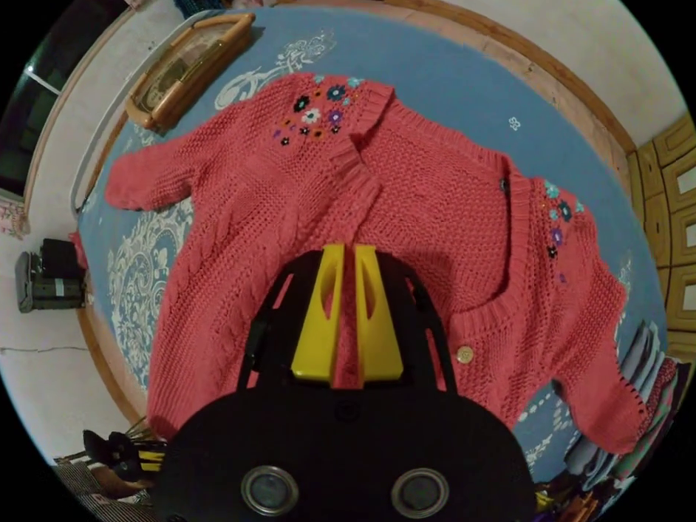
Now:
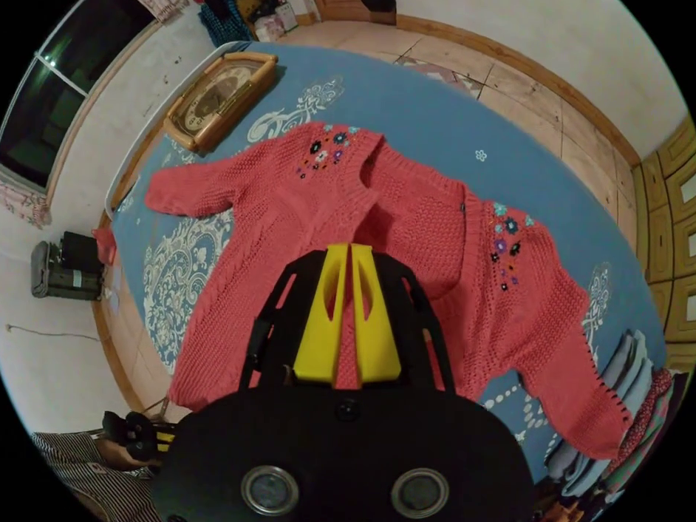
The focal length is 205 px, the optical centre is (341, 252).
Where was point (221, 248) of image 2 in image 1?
[182, 247]
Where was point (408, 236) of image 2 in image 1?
[435, 223]
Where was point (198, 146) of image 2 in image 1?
[156, 123]
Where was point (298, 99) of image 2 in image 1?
[278, 56]
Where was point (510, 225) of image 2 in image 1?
[565, 211]
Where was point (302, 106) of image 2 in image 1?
[283, 63]
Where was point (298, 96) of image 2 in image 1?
[278, 53]
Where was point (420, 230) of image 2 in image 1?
[454, 214]
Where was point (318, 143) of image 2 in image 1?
[305, 99]
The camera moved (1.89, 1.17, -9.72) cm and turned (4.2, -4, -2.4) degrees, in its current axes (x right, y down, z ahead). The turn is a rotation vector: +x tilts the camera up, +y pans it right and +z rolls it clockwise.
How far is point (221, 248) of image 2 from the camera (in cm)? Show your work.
Match in image 1: (182, 247)
Lens distortion: too large to triangulate
Estimated depth ≈ 37.3 cm
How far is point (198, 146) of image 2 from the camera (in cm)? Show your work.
Match in image 1: (156, 123)
Lens distortion: too large to triangulate
Estimated depth ≈ 39.9 cm
